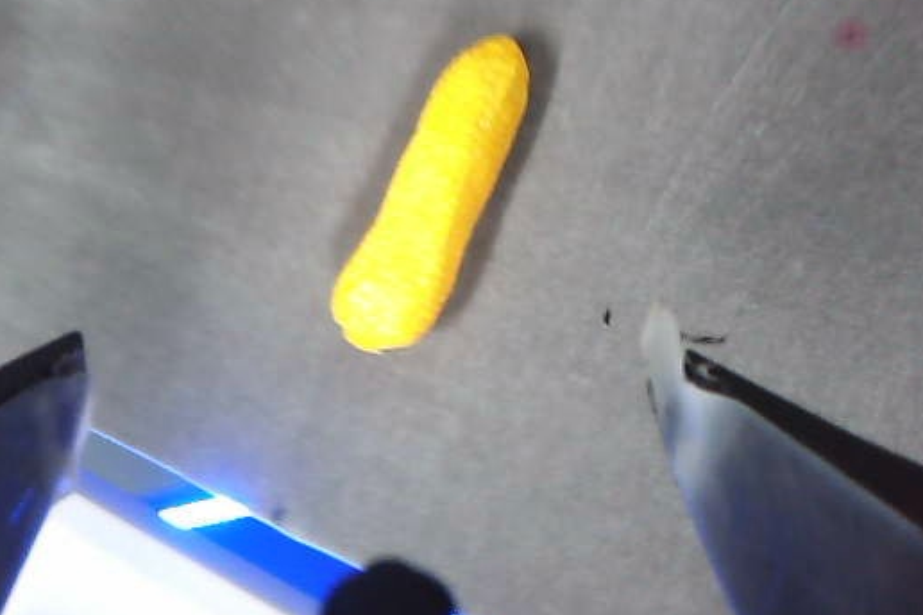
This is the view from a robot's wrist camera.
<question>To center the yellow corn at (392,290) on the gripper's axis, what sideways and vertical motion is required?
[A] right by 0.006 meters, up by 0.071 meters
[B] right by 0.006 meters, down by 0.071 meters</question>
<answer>B</answer>
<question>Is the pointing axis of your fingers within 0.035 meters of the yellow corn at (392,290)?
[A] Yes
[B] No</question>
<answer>B</answer>
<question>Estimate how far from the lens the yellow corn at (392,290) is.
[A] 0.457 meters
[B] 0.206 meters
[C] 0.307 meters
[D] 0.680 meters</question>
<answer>C</answer>
